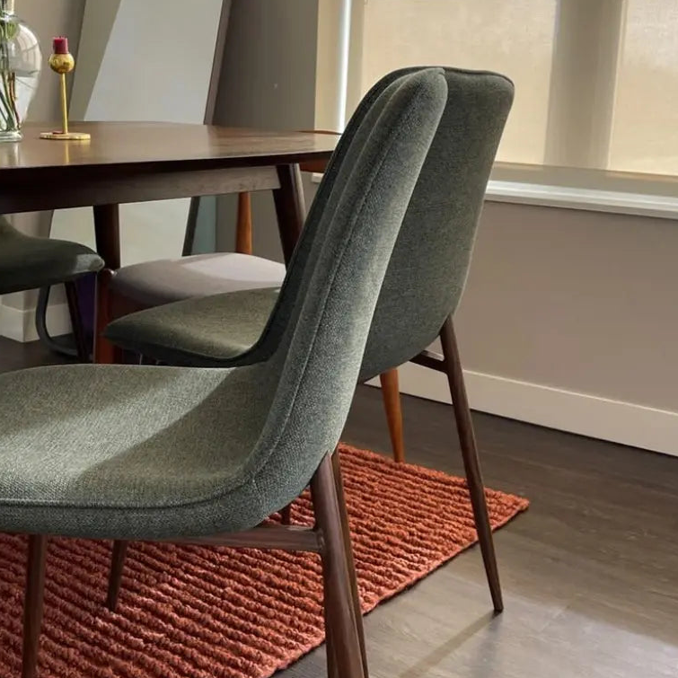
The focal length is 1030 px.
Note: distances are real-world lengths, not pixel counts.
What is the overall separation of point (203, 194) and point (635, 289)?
1.39 m

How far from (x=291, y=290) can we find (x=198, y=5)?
2.03 meters

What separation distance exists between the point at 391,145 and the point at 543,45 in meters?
1.96

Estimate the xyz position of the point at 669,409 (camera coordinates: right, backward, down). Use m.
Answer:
(0.81, -2.55, 0.17)

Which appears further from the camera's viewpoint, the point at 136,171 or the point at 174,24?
the point at 174,24

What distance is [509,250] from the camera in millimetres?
2740

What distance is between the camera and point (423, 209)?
51.2 inches

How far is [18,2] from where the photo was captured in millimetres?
3208

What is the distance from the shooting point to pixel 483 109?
1.32m

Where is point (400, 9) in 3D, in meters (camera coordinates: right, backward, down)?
(0.17, -2.87, -0.91)

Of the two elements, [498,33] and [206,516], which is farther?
[498,33]

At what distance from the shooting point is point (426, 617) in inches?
68.0

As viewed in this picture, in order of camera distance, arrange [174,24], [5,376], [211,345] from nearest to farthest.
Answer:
1. [5,376]
2. [211,345]
3. [174,24]

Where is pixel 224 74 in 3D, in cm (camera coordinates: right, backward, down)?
(-36, -324, -83)

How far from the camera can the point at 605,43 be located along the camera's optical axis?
101 inches

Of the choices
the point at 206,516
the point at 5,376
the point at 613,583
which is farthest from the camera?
the point at 613,583

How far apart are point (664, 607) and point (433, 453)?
787mm

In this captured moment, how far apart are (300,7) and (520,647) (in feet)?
6.68

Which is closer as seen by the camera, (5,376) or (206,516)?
(206,516)

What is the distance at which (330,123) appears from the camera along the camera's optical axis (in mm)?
3051

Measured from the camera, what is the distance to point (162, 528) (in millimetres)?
893

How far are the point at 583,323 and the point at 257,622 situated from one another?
134 cm

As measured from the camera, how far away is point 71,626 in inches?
63.5
